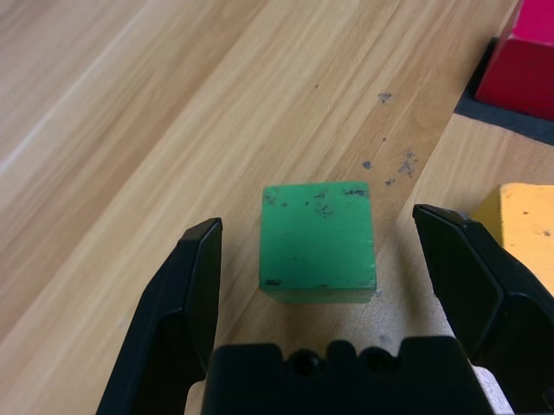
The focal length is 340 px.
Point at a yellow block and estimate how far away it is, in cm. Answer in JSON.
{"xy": [516, 212], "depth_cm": 11.9}
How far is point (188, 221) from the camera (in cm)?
17.4
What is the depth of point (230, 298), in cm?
15.6
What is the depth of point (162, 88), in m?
0.211
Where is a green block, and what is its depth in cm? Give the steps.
Position in the image: (316, 245)
Edges: (261, 243), (372, 241)
Size in the image = sqrt((372 - 261)**2 + (243 - 241)**2) = 111 px
Actual size ~ 3.8 cm
Distance from the camera = focal length * actual size / size in the image = 340 * 3.8 / 111 = 11.6 cm
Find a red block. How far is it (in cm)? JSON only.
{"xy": [518, 78], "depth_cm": 14.9}
